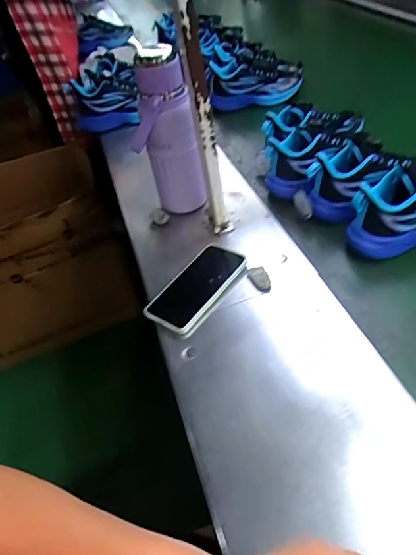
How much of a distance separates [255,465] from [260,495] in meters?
0.028

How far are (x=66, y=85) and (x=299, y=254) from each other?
1.129 metres

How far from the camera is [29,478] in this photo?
29.4 cm

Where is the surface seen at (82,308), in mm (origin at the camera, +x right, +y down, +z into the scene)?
(-428, 104, 1485)

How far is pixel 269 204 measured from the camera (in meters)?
0.829

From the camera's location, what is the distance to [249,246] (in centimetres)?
67.6

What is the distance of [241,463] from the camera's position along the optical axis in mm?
453

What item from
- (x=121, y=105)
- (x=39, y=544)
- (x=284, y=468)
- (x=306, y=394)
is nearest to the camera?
(x=39, y=544)

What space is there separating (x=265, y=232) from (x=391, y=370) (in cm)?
28.3

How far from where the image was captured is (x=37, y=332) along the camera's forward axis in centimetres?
150.4

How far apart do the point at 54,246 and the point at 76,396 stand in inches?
24.75

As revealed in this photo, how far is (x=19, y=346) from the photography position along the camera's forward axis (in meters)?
1.517

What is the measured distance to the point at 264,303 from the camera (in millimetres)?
599

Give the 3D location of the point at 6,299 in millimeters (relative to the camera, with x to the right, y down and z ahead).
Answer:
(-639, 70, 1383)

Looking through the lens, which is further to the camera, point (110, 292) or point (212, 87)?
point (110, 292)

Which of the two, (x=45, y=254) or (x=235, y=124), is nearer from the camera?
(x=235, y=124)

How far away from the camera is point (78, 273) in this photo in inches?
54.28

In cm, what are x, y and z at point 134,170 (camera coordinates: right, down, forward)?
(-15.0, -21.8, 88.7)

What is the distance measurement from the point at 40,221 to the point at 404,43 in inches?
48.80

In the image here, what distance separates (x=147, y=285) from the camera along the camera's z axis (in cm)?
63.7

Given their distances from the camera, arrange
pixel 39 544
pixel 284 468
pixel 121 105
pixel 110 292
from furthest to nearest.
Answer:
pixel 110 292 > pixel 121 105 > pixel 284 468 > pixel 39 544

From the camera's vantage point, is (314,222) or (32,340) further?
(32,340)

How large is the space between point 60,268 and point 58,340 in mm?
329
